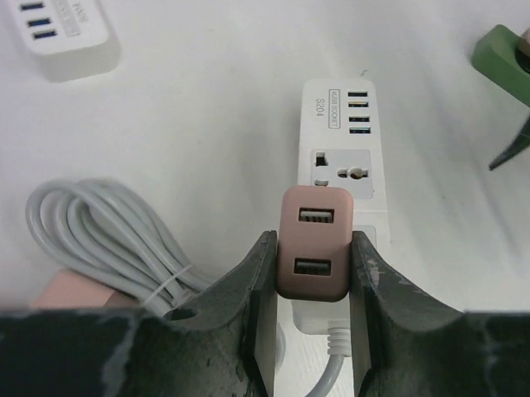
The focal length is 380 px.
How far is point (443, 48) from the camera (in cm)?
39.4
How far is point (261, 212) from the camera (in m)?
0.277
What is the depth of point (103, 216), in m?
0.232
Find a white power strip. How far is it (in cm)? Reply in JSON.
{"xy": [67, 39], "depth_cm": 23.6}
